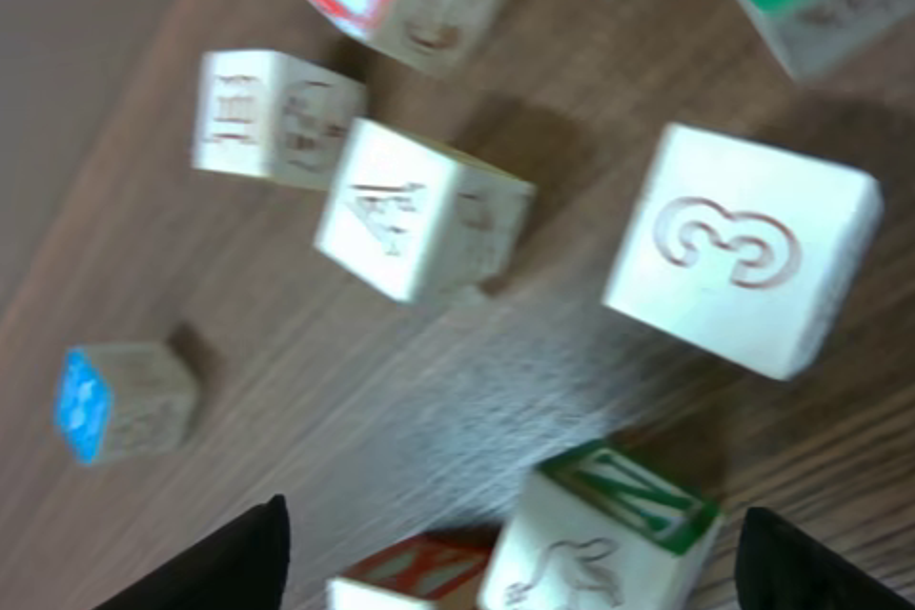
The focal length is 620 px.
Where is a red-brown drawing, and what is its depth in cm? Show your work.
Position in the image: (750, 233)
Opposite edges: (659, 218), (798, 266)
Size in the image = √((798 − 659)² + (266 − 218)²) = 147 px
Actual size ≈ 2.2 cm
Depth = focal length × actual size / size in the image = 620 × 2.2 / 147 = 9.3 cm
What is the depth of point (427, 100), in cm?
16.3
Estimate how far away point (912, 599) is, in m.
0.106
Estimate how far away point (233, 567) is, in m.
0.077
